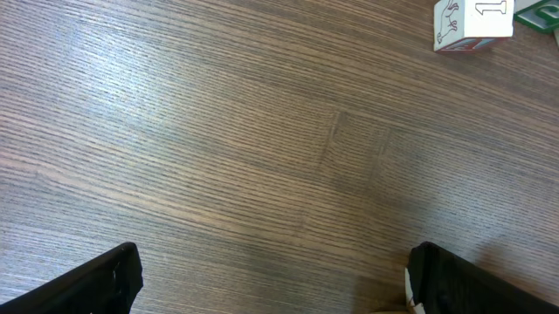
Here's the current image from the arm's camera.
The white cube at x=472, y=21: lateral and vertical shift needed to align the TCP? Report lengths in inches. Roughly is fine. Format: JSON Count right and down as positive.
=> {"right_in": 4, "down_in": -3}
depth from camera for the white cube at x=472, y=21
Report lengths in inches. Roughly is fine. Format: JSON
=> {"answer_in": 6}
